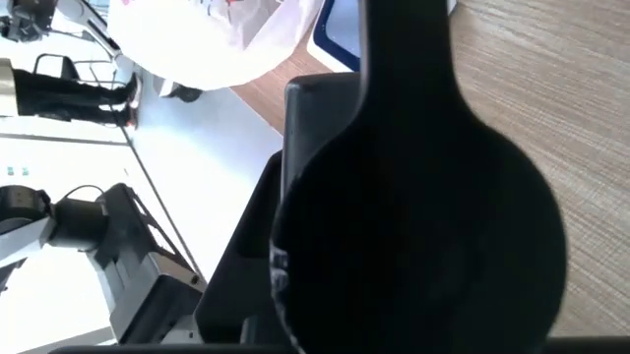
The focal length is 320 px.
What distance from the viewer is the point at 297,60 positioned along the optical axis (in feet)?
1.298

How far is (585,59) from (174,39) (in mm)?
413

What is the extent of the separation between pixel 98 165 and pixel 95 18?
4.239 ft

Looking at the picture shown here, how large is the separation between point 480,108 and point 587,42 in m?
0.073

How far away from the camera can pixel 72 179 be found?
2250 millimetres

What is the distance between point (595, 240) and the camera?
203 mm

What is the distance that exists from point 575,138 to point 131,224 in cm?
58.4

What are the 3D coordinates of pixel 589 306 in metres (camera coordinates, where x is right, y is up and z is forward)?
(0.174, -0.084, 0.203)

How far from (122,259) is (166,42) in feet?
1.133

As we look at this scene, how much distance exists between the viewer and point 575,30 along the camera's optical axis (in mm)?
216

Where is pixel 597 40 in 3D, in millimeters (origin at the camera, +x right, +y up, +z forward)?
(183, 87, 209)

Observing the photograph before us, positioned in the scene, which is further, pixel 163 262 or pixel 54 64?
pixel 54 64

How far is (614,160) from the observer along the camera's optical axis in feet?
0.654

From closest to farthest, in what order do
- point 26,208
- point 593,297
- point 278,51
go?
point 593,297 < point 278,51 < point 26,208

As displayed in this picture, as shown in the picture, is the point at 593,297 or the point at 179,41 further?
the point at 179,41

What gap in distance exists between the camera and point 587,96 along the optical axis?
21.0 centimetres

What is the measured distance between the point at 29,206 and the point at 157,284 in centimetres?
21.9

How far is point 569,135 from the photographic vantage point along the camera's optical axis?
0.215 metres

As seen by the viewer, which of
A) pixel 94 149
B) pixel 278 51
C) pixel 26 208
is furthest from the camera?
pixel 94 149

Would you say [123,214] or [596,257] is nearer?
[596,257]

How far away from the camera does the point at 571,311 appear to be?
0.684 ft

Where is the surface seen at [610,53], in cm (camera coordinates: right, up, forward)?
(18.7, 7.7, 20.4)

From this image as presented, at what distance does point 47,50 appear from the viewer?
8.578 feet
